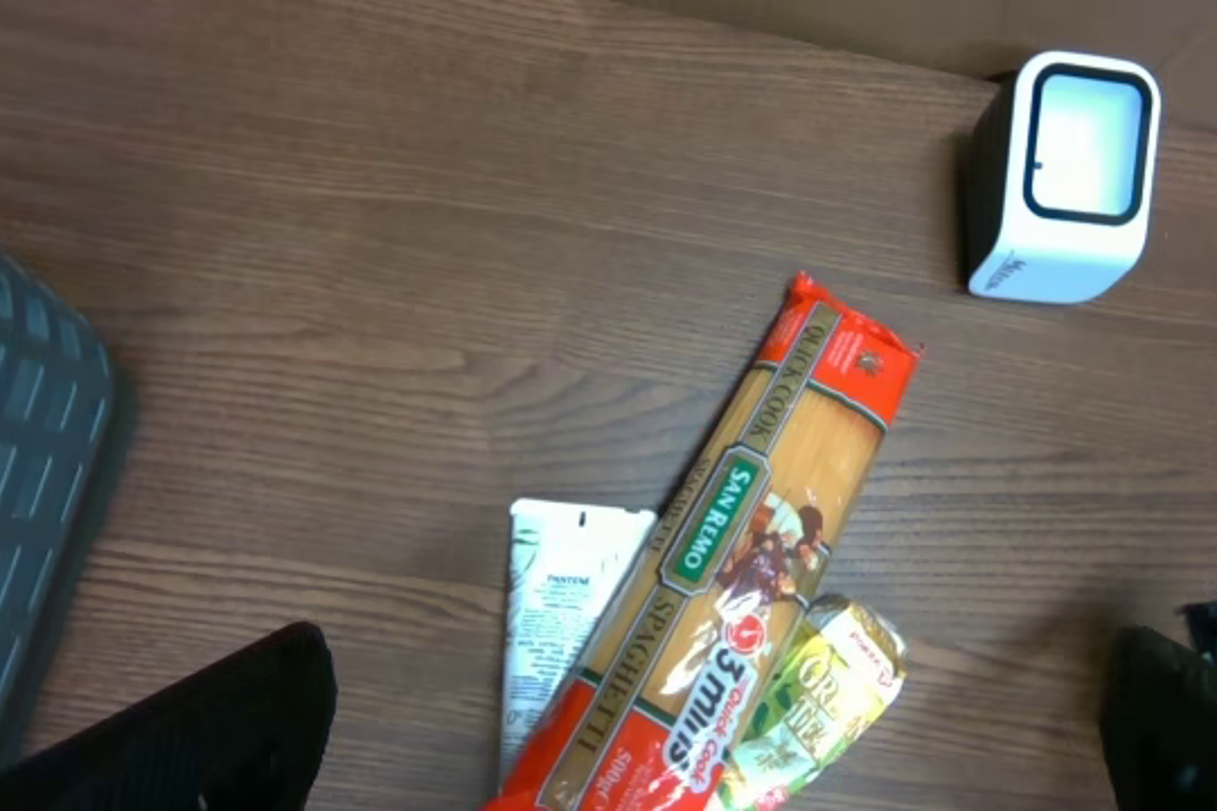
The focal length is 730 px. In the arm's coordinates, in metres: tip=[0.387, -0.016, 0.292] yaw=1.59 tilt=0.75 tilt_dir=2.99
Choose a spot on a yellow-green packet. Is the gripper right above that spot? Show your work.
Yellow-green packet: at (834, 683)
Spot straight below the gripper: (616, 629)
Gap right in the image ≈ 0.103 m
Gap up in the image ≈ -0.023 m
Image right, in the arm's axes = (cos(yaw), sin(yaw)) = (cos(1.59), sin(1.59)) = (-0.019, 1.000)
Image up, in the arm's axes = (-sin(yaw), cos(yaw)) = (-1.000, -0.019)
Move = gap right × image right + gap up × image up = 0.103 × (-0.019, 1.000) + (-0.023) × (-1.000, -0.019) = (0.021, 0.103) m
Target = tip + move = (0.387, -0.016) + (0.021, 0.103) = (0.408, 0.087) m
Length of the move = √(0.021² + 0.103²) = 0.105 m
Lined up (within 0.02 m)? 0.105 ≥ 0.02, so no
